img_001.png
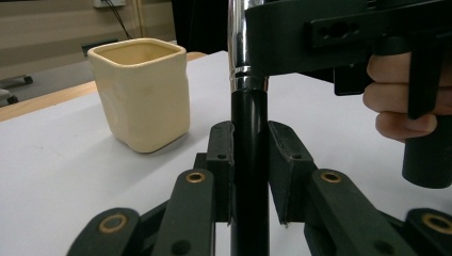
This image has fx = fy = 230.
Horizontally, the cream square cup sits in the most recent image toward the left.
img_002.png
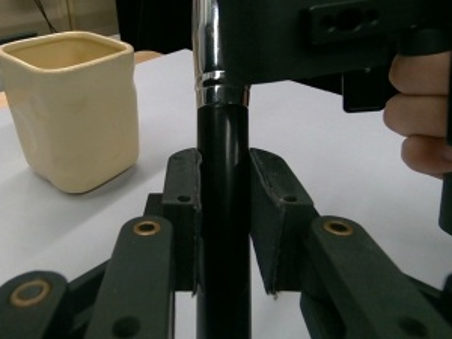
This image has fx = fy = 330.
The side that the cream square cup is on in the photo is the left.
